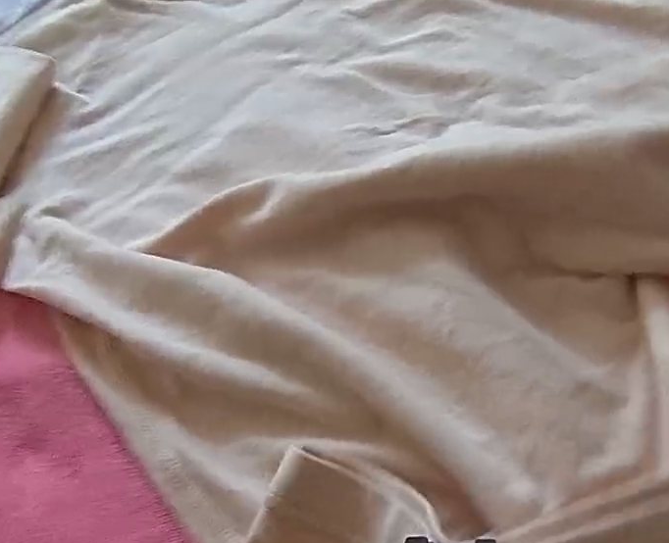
Which is closer to where the photo was taken from, point (4, 285) or point (665, 390)?

point (665, 390)

When you look at this picture and think about how far things are from the camera, which would you say is nearer, point (666, 22) or point (511, 191)?

point (511, 191)

What is the depth value of point (653, 144)?

21.7 centimetres

What's the camera's distance to point (163, 350)?

25.2 centimetres

what depth is point (316, 230) at

26.6 centimetres

Between point (665, 390) and point (163, 350), how far is it?

16.4 centimetres

